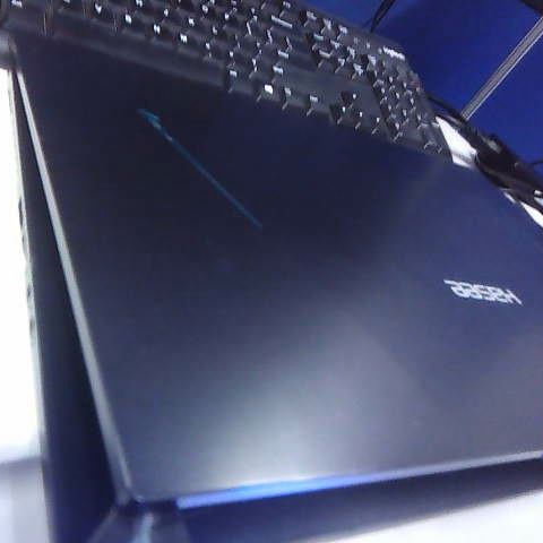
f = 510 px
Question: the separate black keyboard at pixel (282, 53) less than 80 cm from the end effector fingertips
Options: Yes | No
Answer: Yes

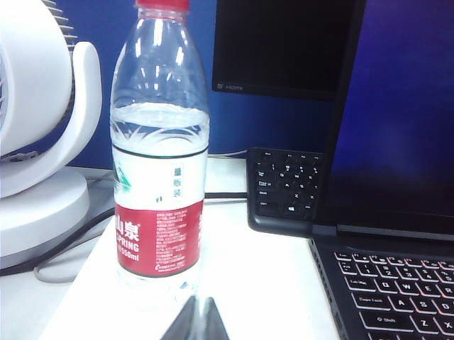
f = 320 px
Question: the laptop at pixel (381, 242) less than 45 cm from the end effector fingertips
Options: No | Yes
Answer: Yes

